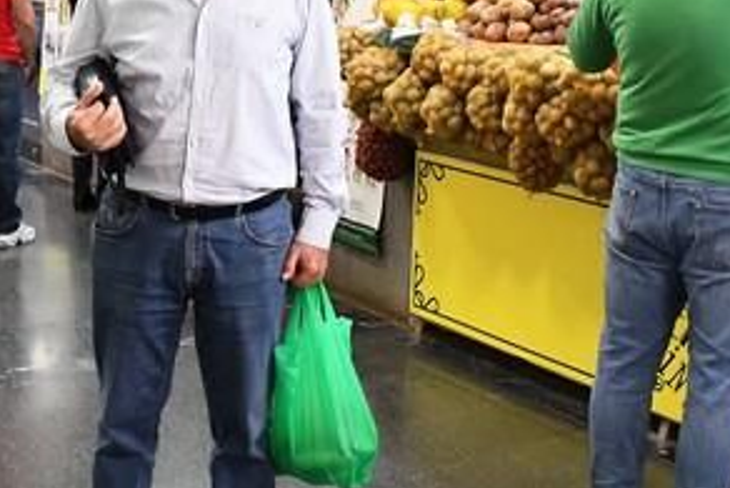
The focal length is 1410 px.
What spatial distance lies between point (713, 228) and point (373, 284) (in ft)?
8.30

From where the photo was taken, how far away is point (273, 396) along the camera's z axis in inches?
113

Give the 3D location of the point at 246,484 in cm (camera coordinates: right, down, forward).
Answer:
(-25, 50, 295)

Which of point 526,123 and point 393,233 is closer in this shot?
point 526,123

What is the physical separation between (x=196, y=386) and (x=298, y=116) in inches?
78.9

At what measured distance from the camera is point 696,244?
10.7ft

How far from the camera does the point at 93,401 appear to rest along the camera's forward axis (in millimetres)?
4479

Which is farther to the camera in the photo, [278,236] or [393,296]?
[393,296]

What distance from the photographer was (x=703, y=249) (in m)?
3.26

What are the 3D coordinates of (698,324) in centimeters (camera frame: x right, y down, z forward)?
(77, 18, 333)

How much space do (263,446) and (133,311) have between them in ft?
1.29

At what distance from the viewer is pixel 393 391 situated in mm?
4709

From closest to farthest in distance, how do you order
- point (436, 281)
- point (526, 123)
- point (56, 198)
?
point (526, 123), point (436, 281), point (56, 198)

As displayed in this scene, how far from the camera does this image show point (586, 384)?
4.59m

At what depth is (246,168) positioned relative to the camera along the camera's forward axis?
108 inches

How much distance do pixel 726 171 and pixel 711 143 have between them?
0.07 m

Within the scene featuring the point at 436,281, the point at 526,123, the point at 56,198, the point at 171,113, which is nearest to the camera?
the point at 171,113

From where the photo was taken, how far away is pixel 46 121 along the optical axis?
288 centimetres

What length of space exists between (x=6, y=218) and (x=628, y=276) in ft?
13.1

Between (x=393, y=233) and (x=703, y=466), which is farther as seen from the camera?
(x=393, y=233)

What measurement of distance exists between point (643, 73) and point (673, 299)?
55 centimetres

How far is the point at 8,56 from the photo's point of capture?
6.49 metres

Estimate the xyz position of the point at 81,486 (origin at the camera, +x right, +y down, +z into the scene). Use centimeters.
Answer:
(-77, 66, 381)
